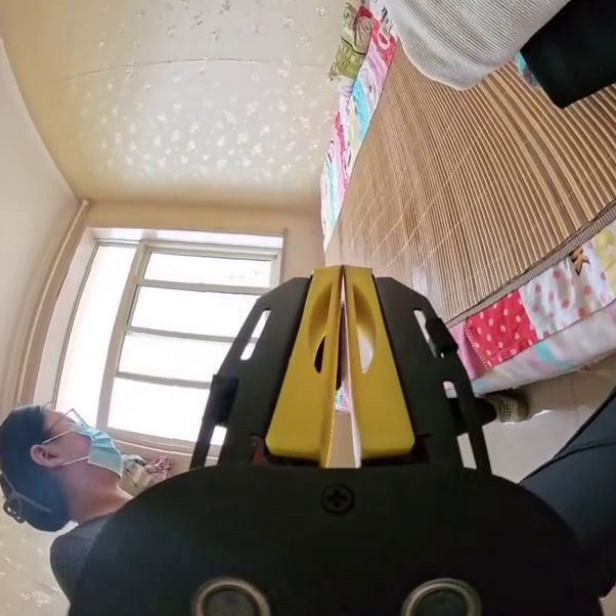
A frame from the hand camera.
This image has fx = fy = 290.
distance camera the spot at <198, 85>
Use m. Somewhere near 1.383 m.
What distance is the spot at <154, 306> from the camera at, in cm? I'd estimate 233.9 cm.
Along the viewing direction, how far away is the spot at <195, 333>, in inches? About 90.3 in.
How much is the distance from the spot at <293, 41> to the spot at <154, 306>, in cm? Close to 224.0 cm.
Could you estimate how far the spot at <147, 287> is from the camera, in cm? Approximately 238.9 cm.
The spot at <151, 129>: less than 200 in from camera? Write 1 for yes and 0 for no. 1
